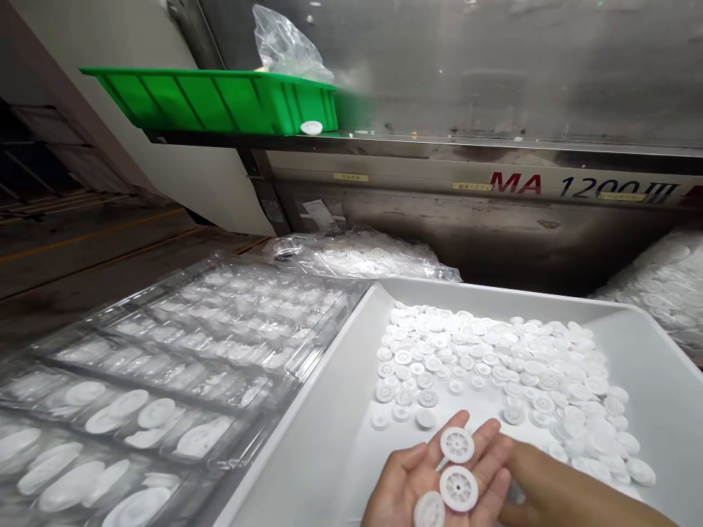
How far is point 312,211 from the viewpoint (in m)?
0.59

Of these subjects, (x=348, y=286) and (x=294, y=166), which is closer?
(x=348, y=286)

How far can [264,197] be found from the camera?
0.63 m

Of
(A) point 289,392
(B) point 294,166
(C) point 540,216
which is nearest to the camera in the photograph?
(A) point 289,392

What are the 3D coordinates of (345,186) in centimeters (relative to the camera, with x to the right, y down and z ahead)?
(-0.8, -21.8, 52.1)

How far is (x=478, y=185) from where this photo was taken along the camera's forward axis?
408 mm

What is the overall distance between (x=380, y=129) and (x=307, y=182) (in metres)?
0.21

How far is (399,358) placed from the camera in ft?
1.23

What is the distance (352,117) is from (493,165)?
0.906 feet

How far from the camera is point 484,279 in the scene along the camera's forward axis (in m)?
0.62

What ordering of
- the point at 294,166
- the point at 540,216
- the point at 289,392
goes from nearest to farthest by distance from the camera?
the point at 289,392
the point at 540,216
the point at 294,166

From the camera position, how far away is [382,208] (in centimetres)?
53.1

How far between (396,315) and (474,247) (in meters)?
0.30

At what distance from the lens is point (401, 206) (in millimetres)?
507

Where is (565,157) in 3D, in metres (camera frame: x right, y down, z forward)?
(0.374, -0.253, 0.335)

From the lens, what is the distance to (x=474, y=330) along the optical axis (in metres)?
0.39

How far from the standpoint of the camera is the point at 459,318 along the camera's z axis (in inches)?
16.27

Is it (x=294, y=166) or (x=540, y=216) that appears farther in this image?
(x=294, y=166)

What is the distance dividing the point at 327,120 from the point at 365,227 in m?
0.26

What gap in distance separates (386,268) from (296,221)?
0.32 meters

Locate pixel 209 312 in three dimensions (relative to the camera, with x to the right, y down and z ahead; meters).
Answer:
(-0.212, 0.103, 0.441)

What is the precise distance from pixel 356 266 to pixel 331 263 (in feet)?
0.15
